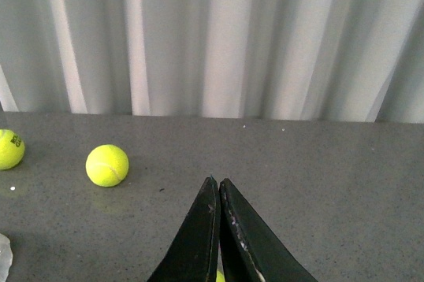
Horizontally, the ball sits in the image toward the left.
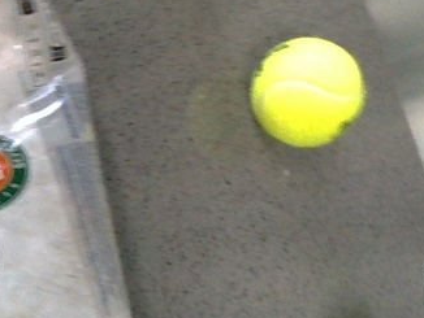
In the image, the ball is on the right.
